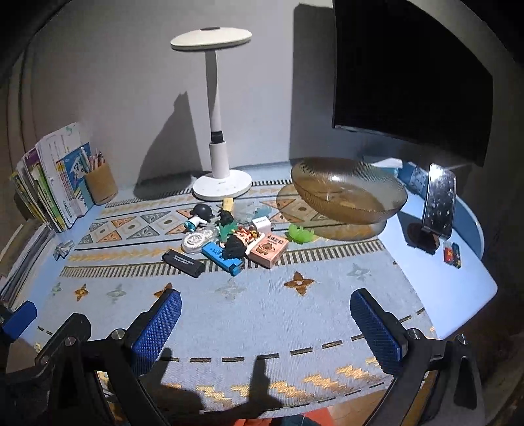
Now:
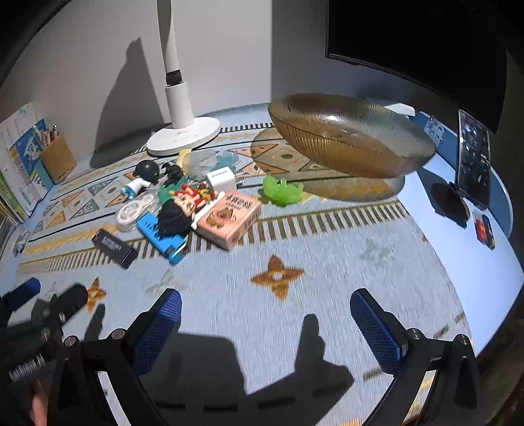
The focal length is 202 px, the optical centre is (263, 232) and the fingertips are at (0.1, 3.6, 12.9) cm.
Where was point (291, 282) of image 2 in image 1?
[307, 286]
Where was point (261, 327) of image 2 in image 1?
[290, 309]
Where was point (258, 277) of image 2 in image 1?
[288, 283]
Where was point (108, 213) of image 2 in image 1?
[169, 239]
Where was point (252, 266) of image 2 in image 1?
[284, 277]
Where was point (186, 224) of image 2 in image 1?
[243, 251]
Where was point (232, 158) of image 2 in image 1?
[267, 210]
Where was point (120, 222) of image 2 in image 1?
[187, 246]
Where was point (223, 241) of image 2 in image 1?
[267, 262]
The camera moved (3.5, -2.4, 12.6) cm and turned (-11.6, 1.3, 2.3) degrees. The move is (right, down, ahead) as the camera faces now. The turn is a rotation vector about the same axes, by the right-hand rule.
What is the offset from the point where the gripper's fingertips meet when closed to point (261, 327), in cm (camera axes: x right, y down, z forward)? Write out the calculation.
Match in image 1: (290, 309)
Lens distortion: small
With the camera's turn undone = (290, 309) rotated by (11.6, -1.3, -2.3) degrees = (286, 264)
Disparity in y = 264 - 327 = -63 px
Pixels from centre = 264 - 232 = 32 px
Depth = (focal length × move down - pixels from centre × move ahead) / disparity = (202 × (-2.4) - 32 × 12.6) / (-63) = (-484.8 - 403.2) / (-63) = -888 / (-63) = 14.1 cm
Right of the camera ≈ -0.2 cm
Down from the camera ≈ 7.2 cm
From the fingertips = (right, down, depth) - fingertips = (-0.2, 7.2, 14.1) - (0.1, 3.6, 12.9) = (-0.3, 3.6, 1.2) cm
Between the fingers? no
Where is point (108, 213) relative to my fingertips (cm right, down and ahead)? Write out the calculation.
Match in image 1: (169, 239)
Lens distortion: too large to triangulate
Depth ≈ 23.1 cm
Right of the camera ≈ -22.8 cm
Down from the camera ≈ -2.8 cm
From the fingertips = (right, down, depth) - fingertips = (-22.8, -2.8, 23.1) - (0.1, 3.6, 12.9) = (-22.9, -6.4, 10.2) cm
Between the fingers? no
